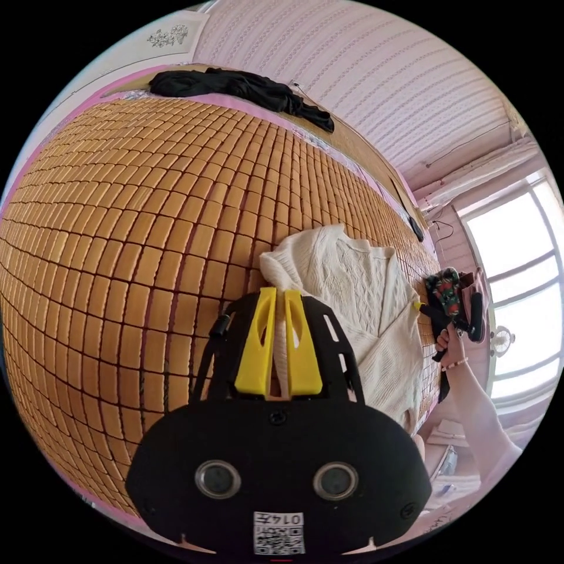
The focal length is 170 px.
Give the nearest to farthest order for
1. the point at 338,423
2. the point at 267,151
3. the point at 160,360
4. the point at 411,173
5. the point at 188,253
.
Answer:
the point at 338,423 → the point at 160,360 → the point at 188,253 → the point at 267,151 → the point at 411,173

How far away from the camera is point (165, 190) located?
0.165 metres

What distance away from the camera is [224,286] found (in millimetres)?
179

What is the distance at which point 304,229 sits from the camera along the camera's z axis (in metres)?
0.267

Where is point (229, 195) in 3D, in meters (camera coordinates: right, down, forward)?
(-0.079, -0.133, 0.211)

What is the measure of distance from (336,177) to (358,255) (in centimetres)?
28.4

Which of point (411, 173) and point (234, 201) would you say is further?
point (411, 173)

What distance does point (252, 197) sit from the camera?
0.231 m

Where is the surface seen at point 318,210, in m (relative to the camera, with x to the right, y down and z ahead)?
(0.070, -0.155, 0.306)

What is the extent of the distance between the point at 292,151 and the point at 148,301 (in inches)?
17.21

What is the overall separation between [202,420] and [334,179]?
1.732ft

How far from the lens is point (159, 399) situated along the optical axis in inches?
4.41

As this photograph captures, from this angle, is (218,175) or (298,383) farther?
(218,175)

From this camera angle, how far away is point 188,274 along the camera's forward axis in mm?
162

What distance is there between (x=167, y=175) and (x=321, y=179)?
34.2 centimetres

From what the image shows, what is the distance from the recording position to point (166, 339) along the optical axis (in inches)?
5.28

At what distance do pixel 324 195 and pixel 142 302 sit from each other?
38.3 cm

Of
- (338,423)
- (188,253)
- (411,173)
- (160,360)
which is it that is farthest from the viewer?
(411,173)

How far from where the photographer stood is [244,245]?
0.671ft

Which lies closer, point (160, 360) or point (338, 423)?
point (338, 423)

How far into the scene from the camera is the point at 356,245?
302mm

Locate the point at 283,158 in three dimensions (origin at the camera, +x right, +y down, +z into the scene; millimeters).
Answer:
(-1, -285, 302)

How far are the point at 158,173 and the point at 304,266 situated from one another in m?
0.257
